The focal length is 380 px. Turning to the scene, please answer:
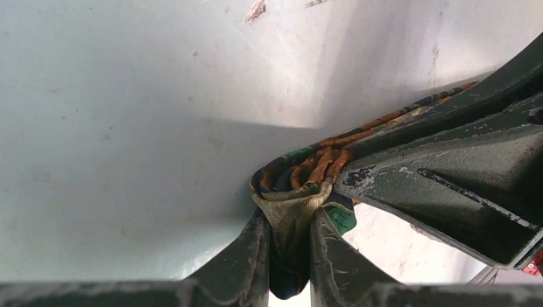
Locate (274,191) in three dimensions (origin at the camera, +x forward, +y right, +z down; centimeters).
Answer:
(13.4, 0.1, 1.4)

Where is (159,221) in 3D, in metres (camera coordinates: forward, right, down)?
(0.120, -0.035, 0.022)

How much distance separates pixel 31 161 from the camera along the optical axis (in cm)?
9.0

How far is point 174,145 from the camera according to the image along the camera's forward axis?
4.58 inches

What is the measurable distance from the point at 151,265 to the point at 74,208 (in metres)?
0.033

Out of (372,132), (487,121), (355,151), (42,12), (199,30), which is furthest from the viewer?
(372,132)

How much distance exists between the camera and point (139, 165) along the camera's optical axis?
110 millimetres

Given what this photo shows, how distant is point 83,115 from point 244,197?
6.6 centimetres

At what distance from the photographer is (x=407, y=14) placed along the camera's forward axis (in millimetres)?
194

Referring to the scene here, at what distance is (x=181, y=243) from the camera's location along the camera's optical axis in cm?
12.8

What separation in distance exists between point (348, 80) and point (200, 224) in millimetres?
92

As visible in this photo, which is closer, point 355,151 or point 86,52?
point 86,52

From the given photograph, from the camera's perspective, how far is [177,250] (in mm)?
128

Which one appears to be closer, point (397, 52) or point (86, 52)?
point (86, 52)

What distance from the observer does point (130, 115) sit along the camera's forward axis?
0.104m

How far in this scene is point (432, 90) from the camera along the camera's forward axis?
0.244 metres

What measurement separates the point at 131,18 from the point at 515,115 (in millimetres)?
127

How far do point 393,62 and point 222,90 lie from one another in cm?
11.2

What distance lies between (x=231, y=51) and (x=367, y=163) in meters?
0.068

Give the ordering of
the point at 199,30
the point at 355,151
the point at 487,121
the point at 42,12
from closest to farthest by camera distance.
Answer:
the point at 42,12
the point at 199,30
the point at 487,121
the point at 355,151

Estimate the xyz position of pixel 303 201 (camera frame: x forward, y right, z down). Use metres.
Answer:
(0.124, 0.011, 0.016)

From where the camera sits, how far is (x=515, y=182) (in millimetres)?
142

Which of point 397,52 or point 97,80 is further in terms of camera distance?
point 397,52
